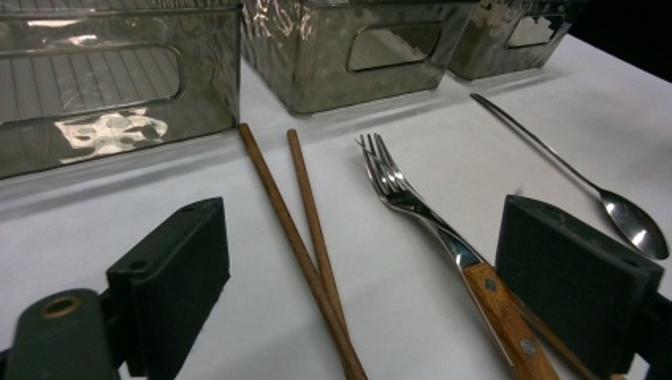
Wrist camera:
From the camera, how far is point column 305, row 260? (Unit: inches) Answer in a sentence.
Point column 305, row 260 sits about 6.4 inches away.

Does point column 557, row 170 lie farther from the camera than point column 433, row 307? Return a boolean.
true

What distance separates point column 446, row 138 from the camera? (Unit: inches) Tell me briefly.
Somewhere near 10.2 inches.

how far is it point column 35, row 178 to point column 446, row 138
(Unit: inches) Tell me briefly.
roughly 9.9 inches

So how far away from us is point column 35, row 178 in this picture? (Unit: inches) Tell me briefly.
Roughly 6.6 inches from the viewpoint.

What depth does the camera see point column 644, row 247 at? (Unit: inches) Tell me briefly.
Around 8.4 inches.

